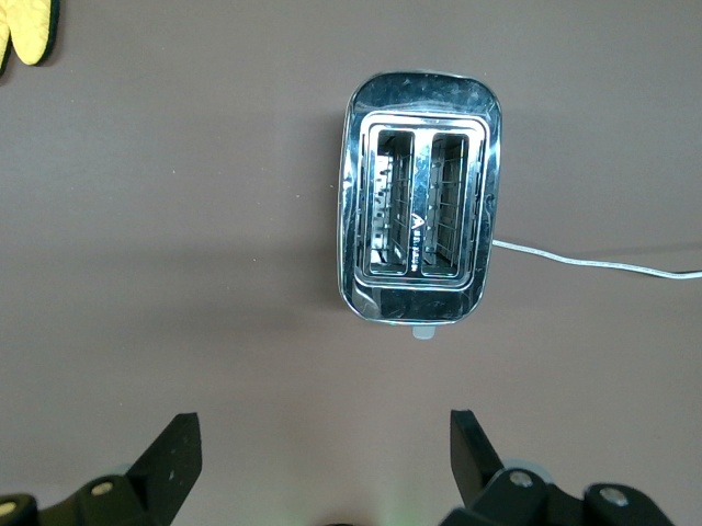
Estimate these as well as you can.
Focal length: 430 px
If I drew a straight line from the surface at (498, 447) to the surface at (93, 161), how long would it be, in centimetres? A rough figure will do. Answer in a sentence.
My estimate is 73 cm.

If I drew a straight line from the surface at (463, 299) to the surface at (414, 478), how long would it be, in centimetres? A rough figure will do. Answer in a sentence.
My estimate is 39 cm.

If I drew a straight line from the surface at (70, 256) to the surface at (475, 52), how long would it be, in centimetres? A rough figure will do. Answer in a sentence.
My estimate is 63 cm.

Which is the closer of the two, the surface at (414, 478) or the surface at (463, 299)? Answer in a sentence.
I'd say the surface at (463, 299).

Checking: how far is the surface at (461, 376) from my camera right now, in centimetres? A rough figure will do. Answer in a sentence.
The camera is 64 cm from the surface at (461, 376).

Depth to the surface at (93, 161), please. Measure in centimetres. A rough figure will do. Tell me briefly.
About 58 cm.

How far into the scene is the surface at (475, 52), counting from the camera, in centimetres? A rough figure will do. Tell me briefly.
Around 56 cm.

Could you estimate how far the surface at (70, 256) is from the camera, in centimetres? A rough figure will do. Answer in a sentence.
The camera is 60 cm from the surface at (70, 256).

